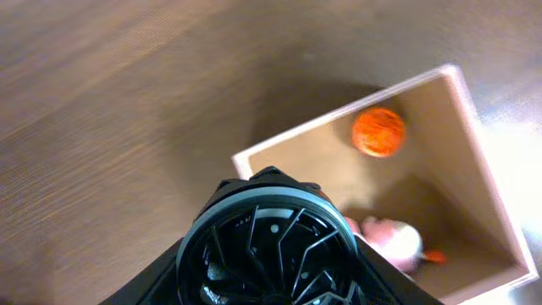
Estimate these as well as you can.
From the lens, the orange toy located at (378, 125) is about 29.6 centimetres away.
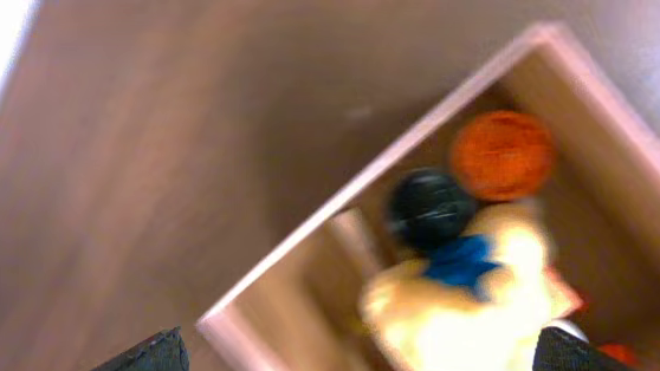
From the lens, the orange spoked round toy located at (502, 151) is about 23.1 centimetres away.
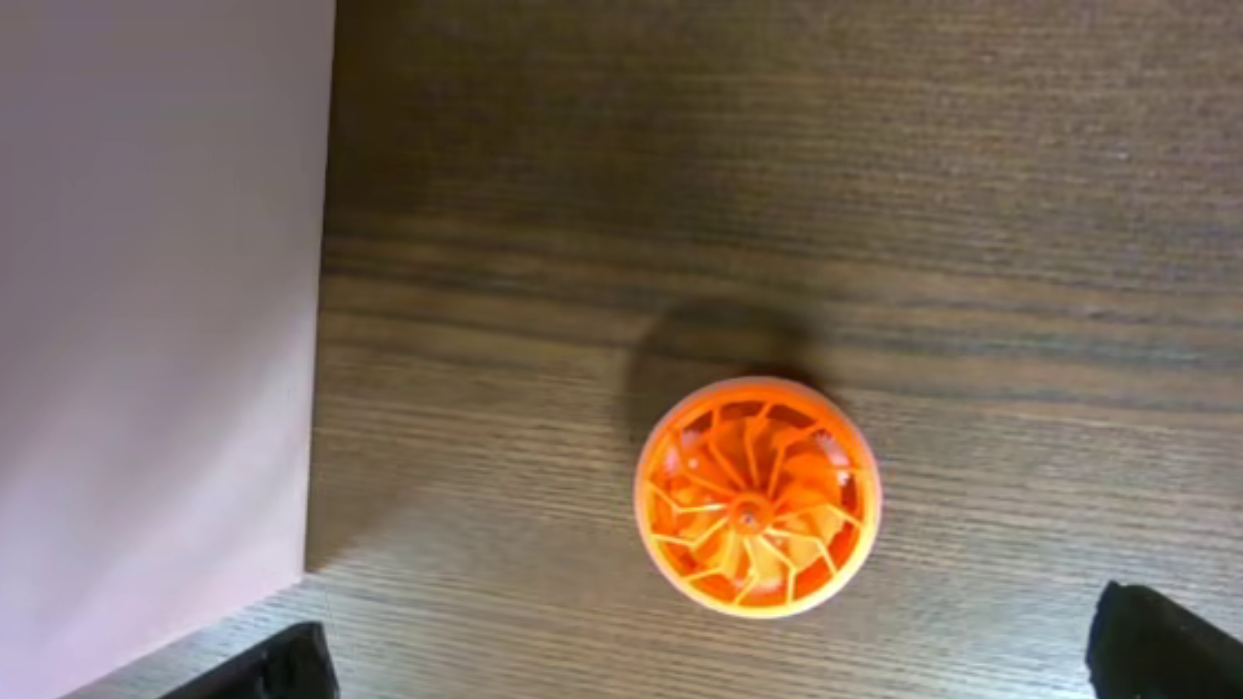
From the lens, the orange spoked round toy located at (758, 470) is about 14.9 centimetres away.
